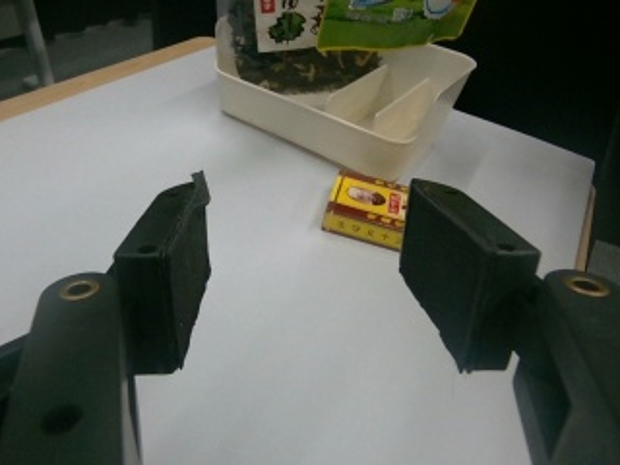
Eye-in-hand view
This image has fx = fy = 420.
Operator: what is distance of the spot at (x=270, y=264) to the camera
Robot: Approximately 30.7 cm.
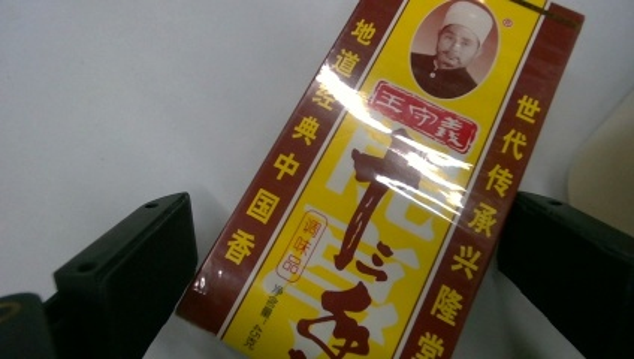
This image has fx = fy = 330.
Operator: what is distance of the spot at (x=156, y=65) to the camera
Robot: Approximately 11.1 cm.
